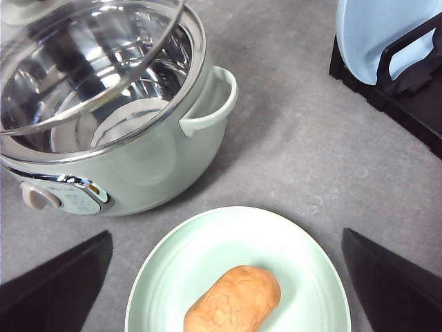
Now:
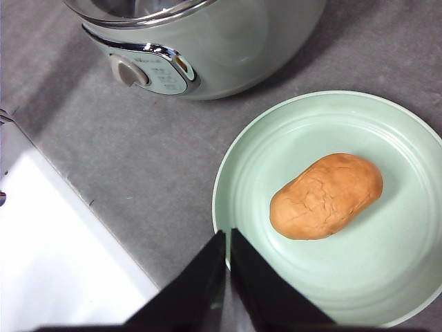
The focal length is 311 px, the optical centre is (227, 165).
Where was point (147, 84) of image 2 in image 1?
[59, 206]
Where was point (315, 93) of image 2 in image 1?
[220, 209]
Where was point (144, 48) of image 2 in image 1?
[58, 179]
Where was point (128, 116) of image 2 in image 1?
[37, 233]
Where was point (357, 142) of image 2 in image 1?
[258, 250]
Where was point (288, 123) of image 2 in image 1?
[198, 235]
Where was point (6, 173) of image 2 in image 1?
out of view
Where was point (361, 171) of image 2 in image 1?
[260, 283]
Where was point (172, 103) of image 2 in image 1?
[85, 218]
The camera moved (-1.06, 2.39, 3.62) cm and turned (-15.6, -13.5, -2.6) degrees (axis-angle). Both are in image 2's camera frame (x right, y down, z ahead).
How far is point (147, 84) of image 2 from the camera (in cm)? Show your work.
In image 1: (59, 206)
Lens distortion: small
Without the rotation = (59, 206) rotated by (15.6, 13.5, 2.6) degrees = (145, 115)
Shift in y = 115 − 84 = 31 px
Pixels from centre = 115 − 165 = -50 px
Depth = (focal length × move down − pixels from centre × move ahead) ÷ shift = (311 × 2.39 − (-50) × 3.62) ÷ 31 = (743.29 − (-181)) ÷ 31 = 924.29 ÷ 31 = 29.8 cm
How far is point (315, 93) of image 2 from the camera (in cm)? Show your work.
In image 1: (220, 209)
Lens distortion: small
Without the rotation = (220, 209) rotated by (15.6, 13.5, 2.6) degrees = (295, 125)
Shift in y = 125 − 93 = 32 px
Pixels from centre = 125 − 165 = -40 px
Depth = (focal length × move down − pixels from centre × move ahead) ÷ shift = (311 × 2.39 − (-40) × 3.62) ÷ 32 = (743.29 − (-144.8)) ÷ 32 = 888.09 ÷ 32 = 27.8 cm
